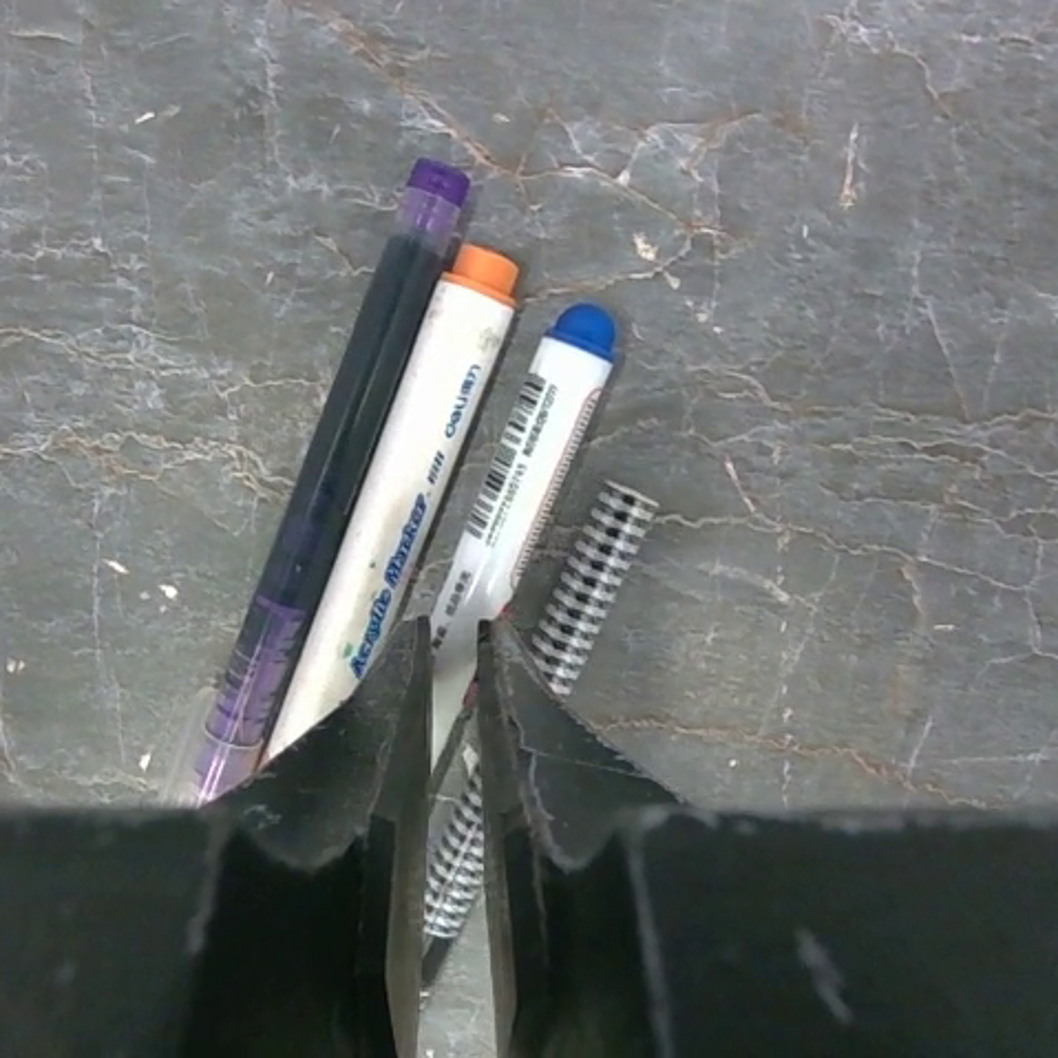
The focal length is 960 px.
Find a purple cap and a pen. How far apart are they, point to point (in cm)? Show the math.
Purple cap: at (434, 180), depth ≈ 14.9 cm
Pen: at (473, 308), depth ≈ 14.9 cm
Gap in the image plane ≈ 2.1 cm
Depth gap = 14.9 - 14.9 = 0.0 cm
Total distance = √(gap in the image plane² + depth gap²) = √(2.1² + 0.0²) = 2.1 cm
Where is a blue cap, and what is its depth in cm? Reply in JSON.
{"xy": [584, 328], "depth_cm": 15.3}
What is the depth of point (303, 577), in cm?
16.0
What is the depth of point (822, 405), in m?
0.154
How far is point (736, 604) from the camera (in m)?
0.160
